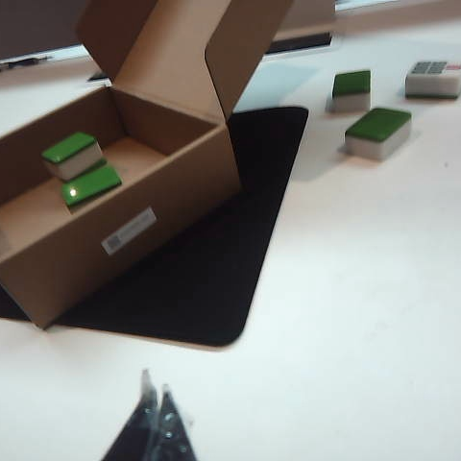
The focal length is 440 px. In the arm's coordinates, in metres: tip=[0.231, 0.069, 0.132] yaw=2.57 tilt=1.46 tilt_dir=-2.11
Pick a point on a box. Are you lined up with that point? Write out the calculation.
Box: pixel (179, 66)
Where the gripper would land if lowered straight down: below the image
Gap right in the image ≈ -0.028 m
Gap up in the image ≈ 0.350 m
Image right, in the arm's axes = (cos(yaw), sin(yaw)) = (cos(2.57), sin(2.57)) = (-0.841, 0.541)
Image up, in the arm's axes = (-sin(yaw), cos(yaw)) = (-0.541, -0.841)
Move = gap right · image right + gap up · image up = -0.028 · (-0.841, 0.541) + 0.350 · (-0.541, -0.841) = (-0.166, -0.309) m
Target = tip + move = (0.231, 0.069) + (-0.166, -0.309) = (0.065, -0.240) m
Length of the move = √((-0.166)² + (-0.309)²) = 0.351 m
Lined up (within 0.02 m)? 0.351 ≥ 0.02, so no
